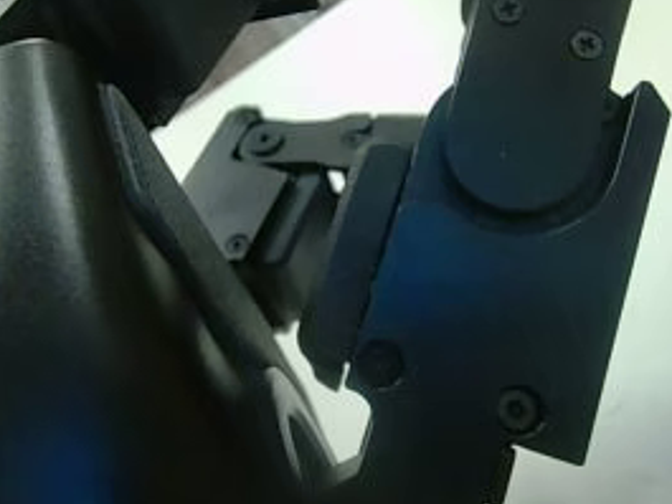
- the spot at x=455, y=497 distance from lens: 3.0 inches
- the spot at x=465, y=363 camera depth: 3.0 inches
- distance the spot at x=528, y=358 to the spot at x=422, y=289: 0.5 inches
- the spot at x=422, y=289 z-depth: 3.1 inches
- camera range to the spot at x=528, y=358: 3.0 inches
- the spot at x=505, y=234 z-depth: 3.0 inches
- lens-to-spot at x=518, y=272 distance: 3.0 inches
- the spot at x=498, y=62 z distance from camera: 3.0 inches
